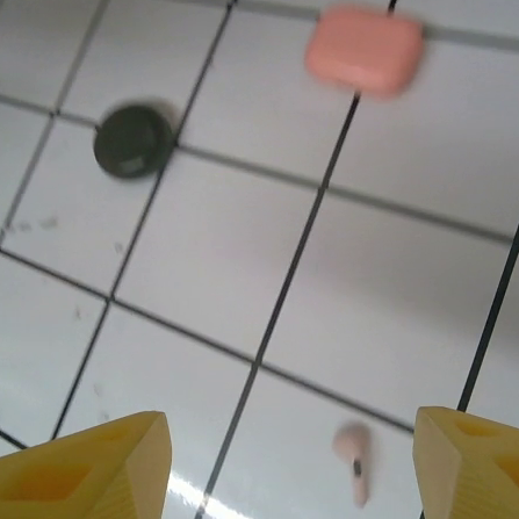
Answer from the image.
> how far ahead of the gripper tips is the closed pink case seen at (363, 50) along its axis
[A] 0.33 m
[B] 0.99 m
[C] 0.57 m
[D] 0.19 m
D
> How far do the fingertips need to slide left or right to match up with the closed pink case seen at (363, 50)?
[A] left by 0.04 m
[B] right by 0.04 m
B
